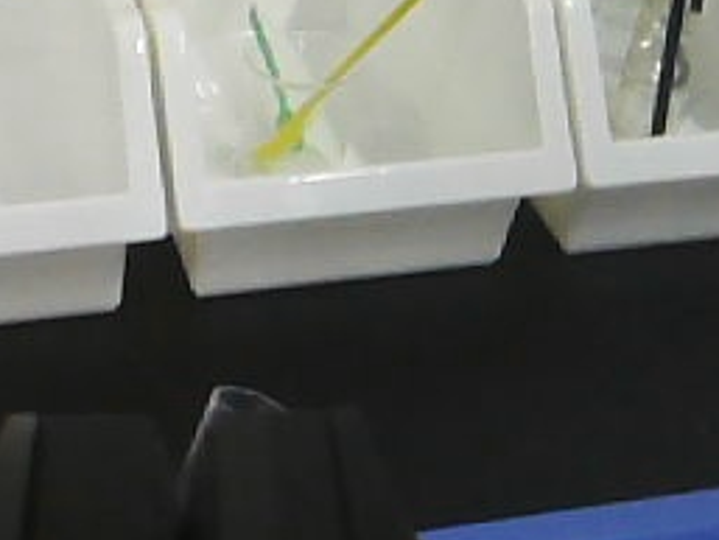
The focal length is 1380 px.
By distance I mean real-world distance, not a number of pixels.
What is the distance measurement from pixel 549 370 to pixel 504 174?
78mm

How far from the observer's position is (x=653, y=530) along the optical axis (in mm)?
442

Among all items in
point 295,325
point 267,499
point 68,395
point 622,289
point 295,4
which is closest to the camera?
point 267,499

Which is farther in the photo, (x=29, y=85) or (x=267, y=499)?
(x=29, y=85)

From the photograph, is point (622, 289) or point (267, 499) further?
point (622, 289)

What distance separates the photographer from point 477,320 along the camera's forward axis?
56.6 cm

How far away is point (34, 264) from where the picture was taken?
0.494m

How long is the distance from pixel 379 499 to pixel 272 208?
1.335 feet

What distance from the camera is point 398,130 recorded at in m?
0.627

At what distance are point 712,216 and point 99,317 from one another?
0.260 meters

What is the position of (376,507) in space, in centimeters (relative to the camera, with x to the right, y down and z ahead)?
(0.1, 1.6, 9.8)

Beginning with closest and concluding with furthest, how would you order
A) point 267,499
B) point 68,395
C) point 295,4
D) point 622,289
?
point 267,499
point 68,395
point 622,289
point 295,4

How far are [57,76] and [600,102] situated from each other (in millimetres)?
222

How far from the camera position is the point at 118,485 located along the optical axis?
0.324 feet

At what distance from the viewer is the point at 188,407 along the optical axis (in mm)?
507

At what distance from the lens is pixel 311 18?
2.257ft

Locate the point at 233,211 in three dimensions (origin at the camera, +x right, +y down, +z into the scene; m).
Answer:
(-0.045, -0.021, 0.500)

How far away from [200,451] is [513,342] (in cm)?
45.9

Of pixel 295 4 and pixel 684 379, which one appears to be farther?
pixel 295 4

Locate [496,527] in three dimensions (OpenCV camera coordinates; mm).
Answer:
(40, 78, 436)

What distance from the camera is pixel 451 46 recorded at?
0.595m

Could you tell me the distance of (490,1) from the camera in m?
0.568
